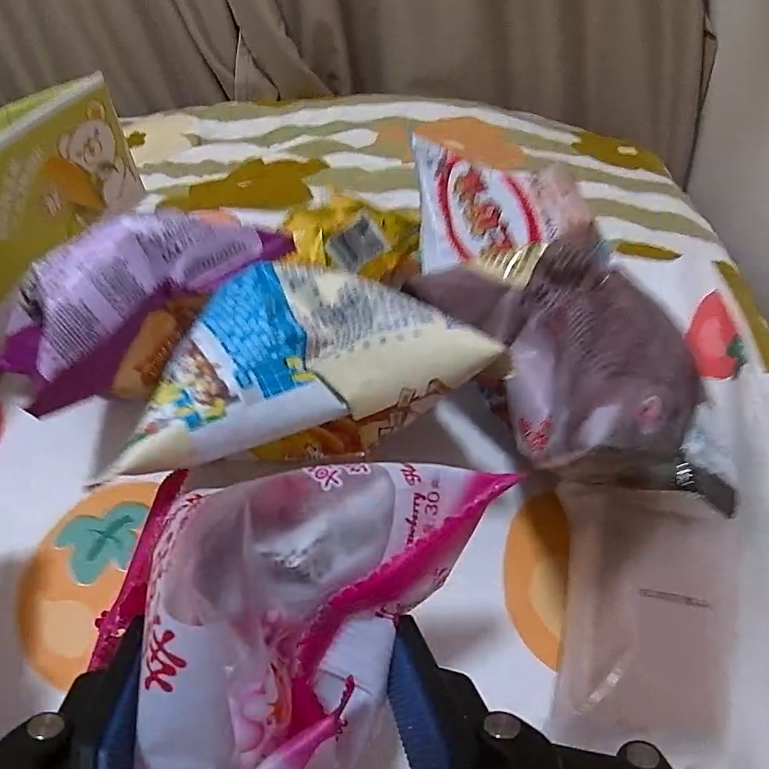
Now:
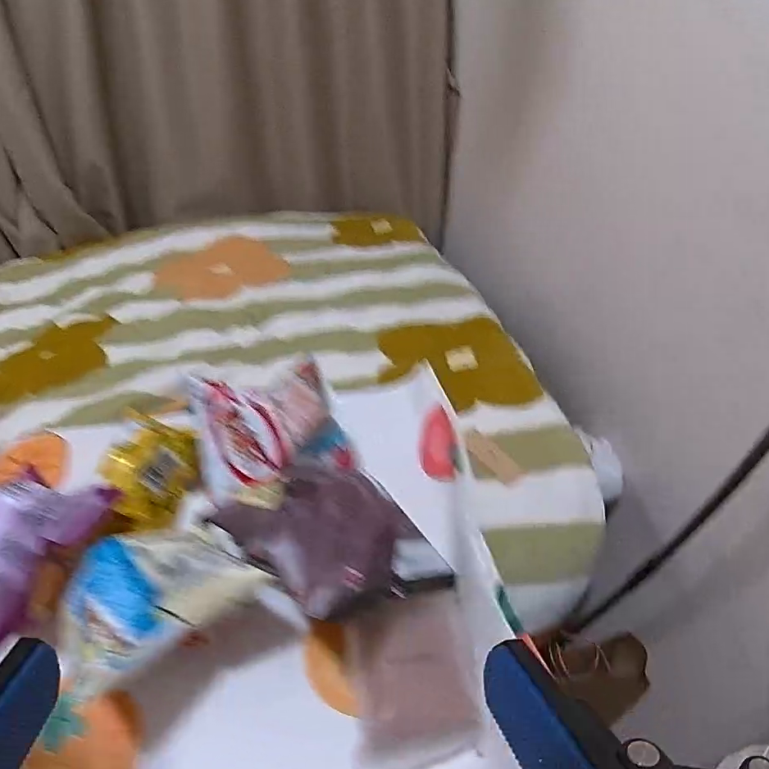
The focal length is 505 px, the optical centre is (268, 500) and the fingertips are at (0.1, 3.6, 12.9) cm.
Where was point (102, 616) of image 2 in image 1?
[204, 349]
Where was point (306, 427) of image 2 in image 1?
[567, 222]
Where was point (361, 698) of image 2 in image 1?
[576, 641]
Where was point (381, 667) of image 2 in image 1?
[622, 597]
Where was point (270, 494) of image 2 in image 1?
[513, 271]
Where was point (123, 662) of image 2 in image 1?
[212, 424]
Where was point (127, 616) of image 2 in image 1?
[244, 357]
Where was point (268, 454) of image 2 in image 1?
[514, 236]
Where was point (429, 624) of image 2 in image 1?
[697, 557]
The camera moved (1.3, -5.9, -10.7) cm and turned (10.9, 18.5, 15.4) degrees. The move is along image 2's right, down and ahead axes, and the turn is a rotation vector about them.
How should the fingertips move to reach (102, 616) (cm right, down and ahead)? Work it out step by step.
Same point in image 1: (204, 349)
Lens distortion: small
With the camera's turn undone = (204, 349) rotated by (-10.9, -18.5, -15.4) degrees = (3, 485)
Shift in y = 485 - 616 = -131 px
Pixels from centre = 485 - 500 = -15 px
Depth = (focal length * move down - pixels from centre * move ahead) / shift = (505 * (-5.9) - (-15) * (-10.7)) / (-131) = (-2979.5 - 160.5) / (-131) = -3140 / (-131) = 24.0 cm
Right of the camera: about -8.4 cm
Down from the camera: about 5.8 cm
Offset = (right, down, depth) - fingertips = (-8.4, 5.8, 24.0) - (0.1, 3.6, 12.9) = (-8.5, 2.2, 11.1) cm
If I closed now, would that point be between the fingertips? no
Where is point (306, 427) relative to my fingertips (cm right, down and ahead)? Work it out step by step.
Same point in image 1: (567, 222)
Lens distortion: too large to triangulate
Estimated depth: about 32.1 cm
Right of the camera = (x - centre x) * depth / focal length = (306 - 268) * 32.1 / 505 = 2.4 cm
Down from the camera = (y - centre y) * depth / focal length = (427 - 500) * 32.1 / 505 = -4.6 cm
Offset = (right, down, depth) - fingertips = (2.4, -4.6, 32.1) - (0.1, 3.6, 12.9) = (2.3, -8.2, 19.2) cm
If I closed now, would that point be between the fingertips? no
